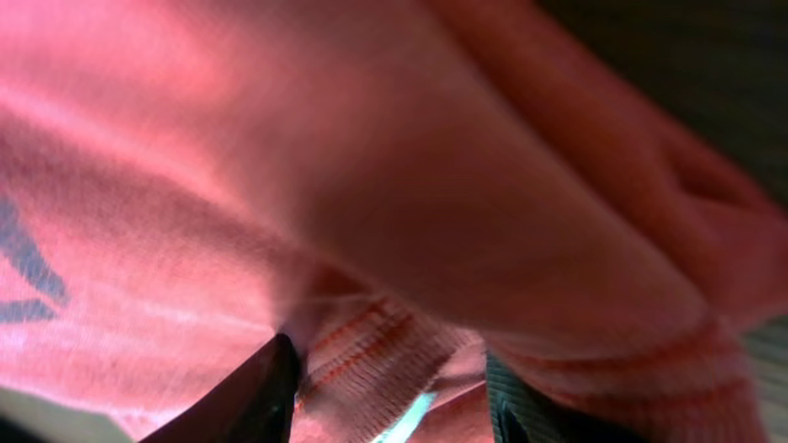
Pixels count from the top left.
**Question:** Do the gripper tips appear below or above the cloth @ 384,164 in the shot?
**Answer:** below

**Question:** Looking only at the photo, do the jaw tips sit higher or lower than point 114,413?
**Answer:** higher

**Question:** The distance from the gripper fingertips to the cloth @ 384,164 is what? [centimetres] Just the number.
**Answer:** 4.9

